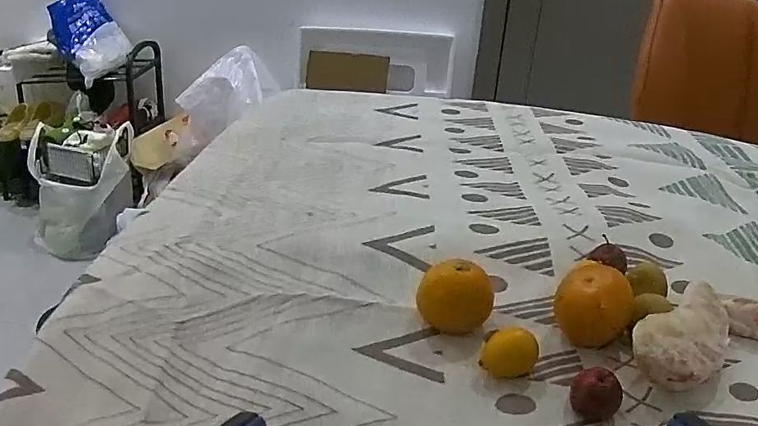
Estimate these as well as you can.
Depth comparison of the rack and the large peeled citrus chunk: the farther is the rack.
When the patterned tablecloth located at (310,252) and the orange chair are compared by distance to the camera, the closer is the patterned tablecloth.
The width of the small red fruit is 1.0 inches.
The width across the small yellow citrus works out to 1.2 inches.
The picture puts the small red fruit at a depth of 10.6 inches.
